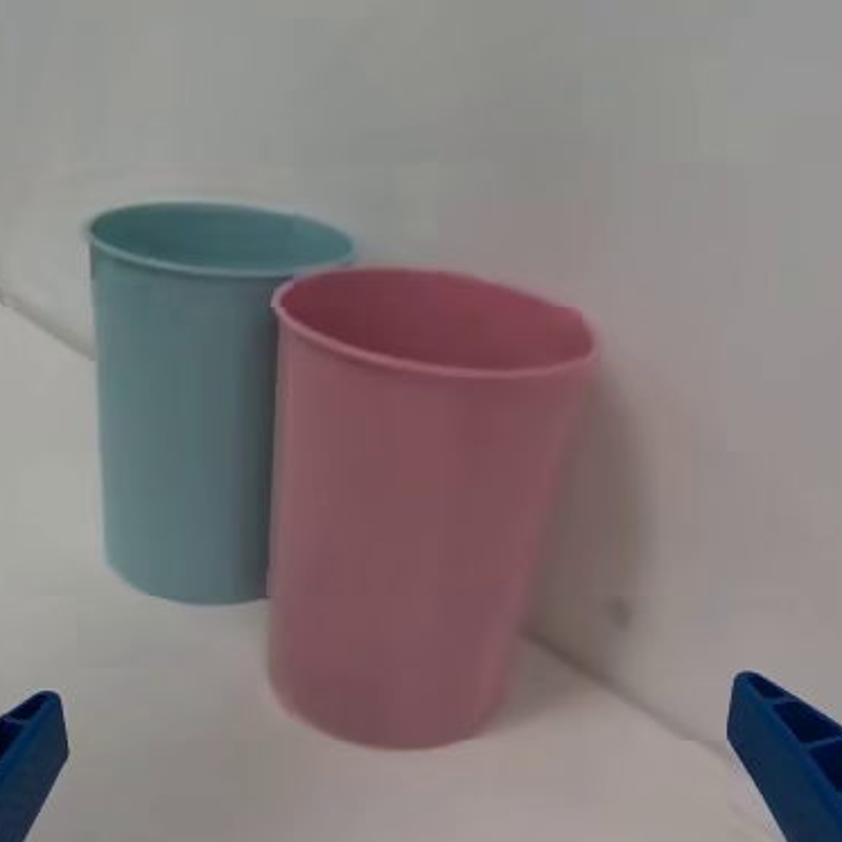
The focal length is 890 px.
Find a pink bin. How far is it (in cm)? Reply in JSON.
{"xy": [418, 463], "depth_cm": 40.4}
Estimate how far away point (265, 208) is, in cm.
60.9
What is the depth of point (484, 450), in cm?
40.1
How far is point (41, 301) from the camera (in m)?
0.948
